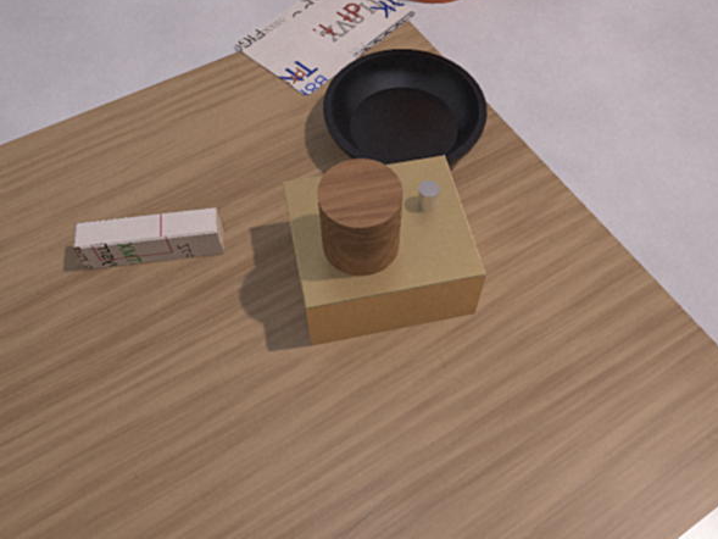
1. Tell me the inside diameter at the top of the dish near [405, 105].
Around 2.7in
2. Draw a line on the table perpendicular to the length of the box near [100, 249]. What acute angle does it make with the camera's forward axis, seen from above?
Around 8 degrees
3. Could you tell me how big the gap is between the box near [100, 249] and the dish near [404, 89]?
Around 2.4in
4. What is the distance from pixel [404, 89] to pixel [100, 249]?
Around 6.3in
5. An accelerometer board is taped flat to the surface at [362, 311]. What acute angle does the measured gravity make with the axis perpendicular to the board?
Around 90 degrees
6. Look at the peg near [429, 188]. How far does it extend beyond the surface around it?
Around 0.4in
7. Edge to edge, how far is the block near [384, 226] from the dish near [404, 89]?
Around 0.2in
